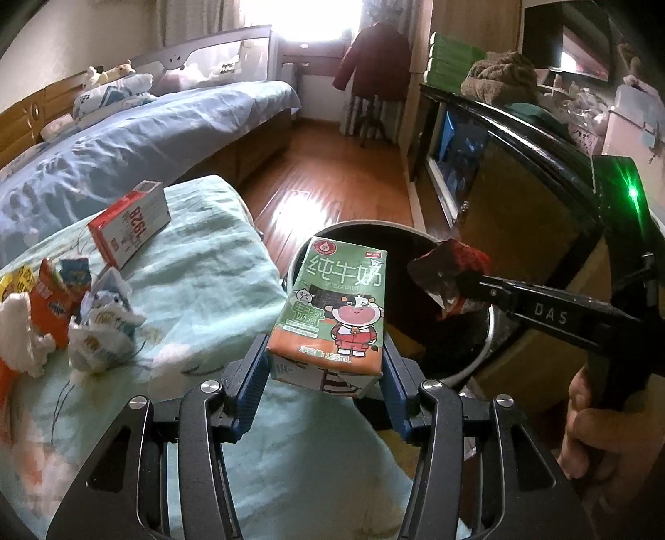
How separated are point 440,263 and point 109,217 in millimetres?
280

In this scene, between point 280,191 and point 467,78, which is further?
point 280,191

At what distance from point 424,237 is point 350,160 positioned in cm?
155.3

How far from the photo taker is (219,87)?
115.7cm

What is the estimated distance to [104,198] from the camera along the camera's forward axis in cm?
40.4

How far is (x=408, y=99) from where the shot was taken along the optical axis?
5.013 feet

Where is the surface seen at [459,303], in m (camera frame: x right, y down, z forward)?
(0.104, 0.023, 0.171)

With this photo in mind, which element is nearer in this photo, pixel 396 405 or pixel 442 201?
pixel 396 405

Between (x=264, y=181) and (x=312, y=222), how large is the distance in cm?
45.4

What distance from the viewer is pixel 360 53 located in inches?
53.26

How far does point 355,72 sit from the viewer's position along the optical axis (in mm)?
1488

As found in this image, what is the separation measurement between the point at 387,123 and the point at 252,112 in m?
1.497

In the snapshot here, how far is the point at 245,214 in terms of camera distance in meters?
0.266

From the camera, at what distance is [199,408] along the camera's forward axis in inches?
2.50

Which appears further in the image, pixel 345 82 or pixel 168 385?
pixel 345 82

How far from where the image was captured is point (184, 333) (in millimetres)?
152

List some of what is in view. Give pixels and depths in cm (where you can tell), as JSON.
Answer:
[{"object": "round trash bin", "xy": [484, 353], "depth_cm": 17.2}, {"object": "green milk carton", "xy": [337, 312], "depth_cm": 11.4}, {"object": "mint-green bedspread", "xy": [208, 270], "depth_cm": 19.4}, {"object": "blue cover", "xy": [125, 141], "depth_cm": 43.7}, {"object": "orange packet", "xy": [52, 305]}]

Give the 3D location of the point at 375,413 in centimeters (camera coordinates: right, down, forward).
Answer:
(4.2, 10.5, 16.8)
